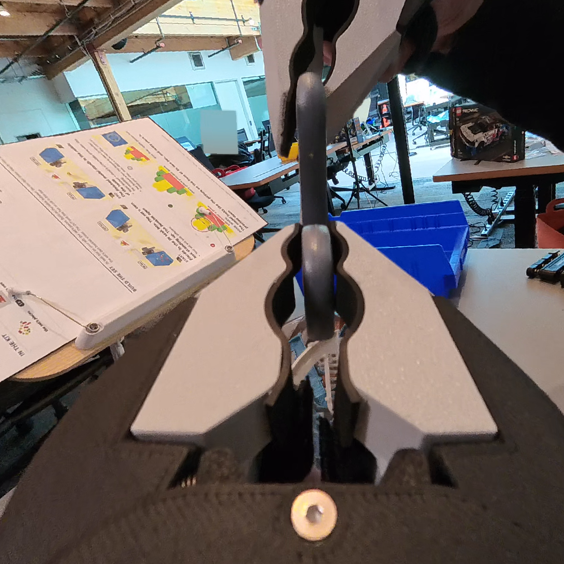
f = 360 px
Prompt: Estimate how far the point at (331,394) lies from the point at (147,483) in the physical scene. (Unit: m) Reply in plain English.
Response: distance from the point at (147,483) to the point at (331,394) is roughly 0.375 m

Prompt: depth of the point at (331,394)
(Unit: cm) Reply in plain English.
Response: The range from the camera to the point at (331,394) is 41.5 cm.

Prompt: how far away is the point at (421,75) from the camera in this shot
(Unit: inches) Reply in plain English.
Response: From the viewpoint of this photo, the point at (421,75) is 10.3 in away.

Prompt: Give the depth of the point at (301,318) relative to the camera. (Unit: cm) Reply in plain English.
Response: In camera coordinates, the point at (301,318) has a depth of 60.0 cm.

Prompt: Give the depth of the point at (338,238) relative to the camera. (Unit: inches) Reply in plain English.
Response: The camera is separated from the point at (338,238) by 4.6 in.

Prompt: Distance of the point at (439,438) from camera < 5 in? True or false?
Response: True.

